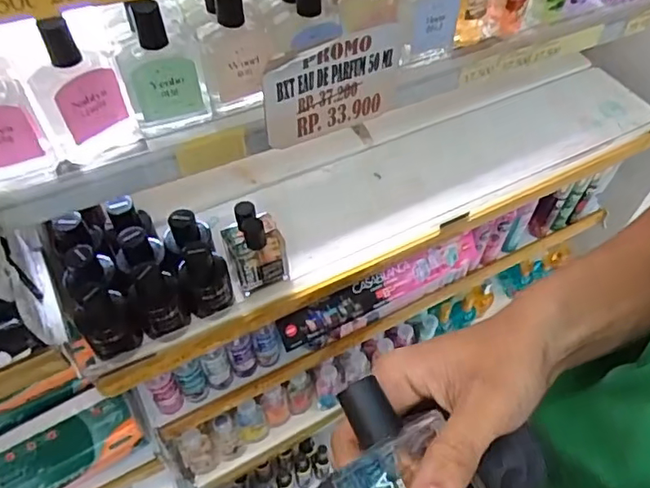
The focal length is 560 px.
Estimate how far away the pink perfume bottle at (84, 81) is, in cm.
41.7
